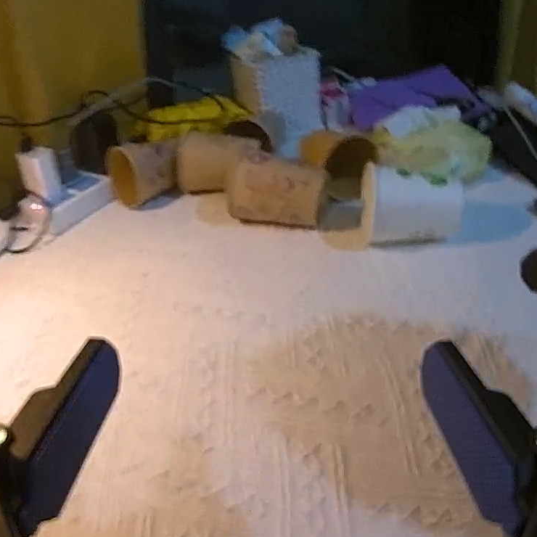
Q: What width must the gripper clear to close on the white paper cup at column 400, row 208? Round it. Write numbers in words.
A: six centimetres
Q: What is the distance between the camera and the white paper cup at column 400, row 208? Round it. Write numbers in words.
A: thirty-five centimetres
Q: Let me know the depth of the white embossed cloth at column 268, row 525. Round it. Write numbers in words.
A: twenty centimetres
